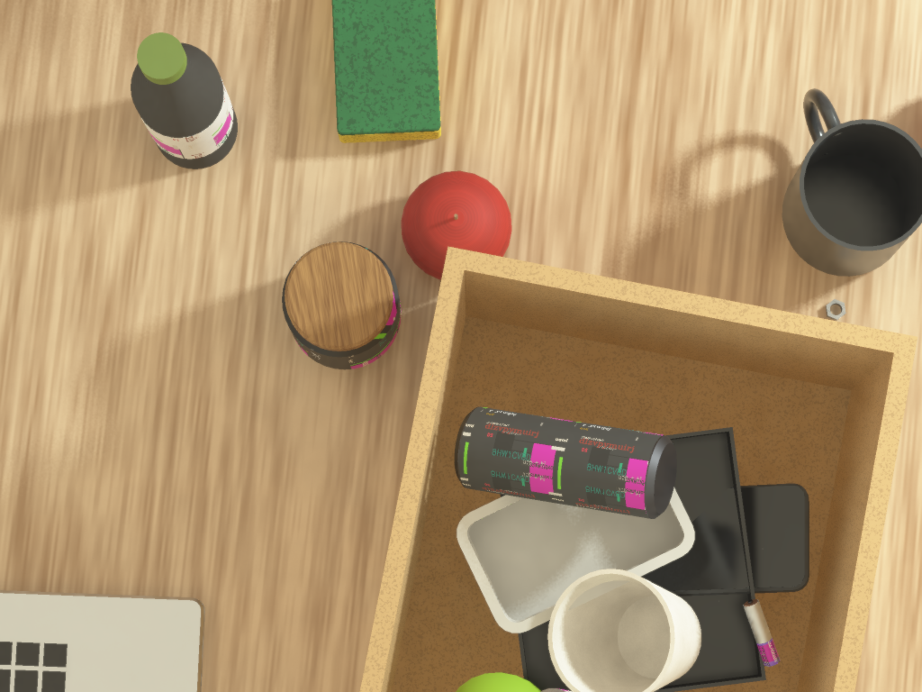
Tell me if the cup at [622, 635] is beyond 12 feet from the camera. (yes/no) no
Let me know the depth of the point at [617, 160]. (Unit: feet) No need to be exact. Somewhere near 7 feet.
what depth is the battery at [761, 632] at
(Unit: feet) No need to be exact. I'd say 6 feet.
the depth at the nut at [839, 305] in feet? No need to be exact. Maybe 7 feet.
